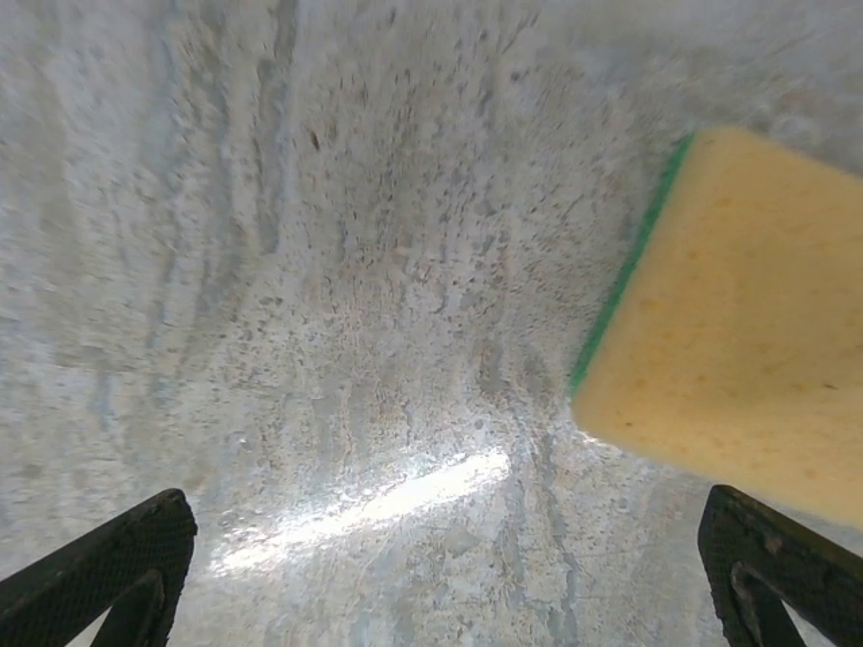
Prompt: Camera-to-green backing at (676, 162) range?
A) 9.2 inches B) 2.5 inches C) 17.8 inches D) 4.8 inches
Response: D

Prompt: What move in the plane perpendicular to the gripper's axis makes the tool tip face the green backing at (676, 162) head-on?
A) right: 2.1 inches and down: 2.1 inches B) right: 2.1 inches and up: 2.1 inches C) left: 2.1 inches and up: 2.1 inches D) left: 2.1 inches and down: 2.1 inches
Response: B

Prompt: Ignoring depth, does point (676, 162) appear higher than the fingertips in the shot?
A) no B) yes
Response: B

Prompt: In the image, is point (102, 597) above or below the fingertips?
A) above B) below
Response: B

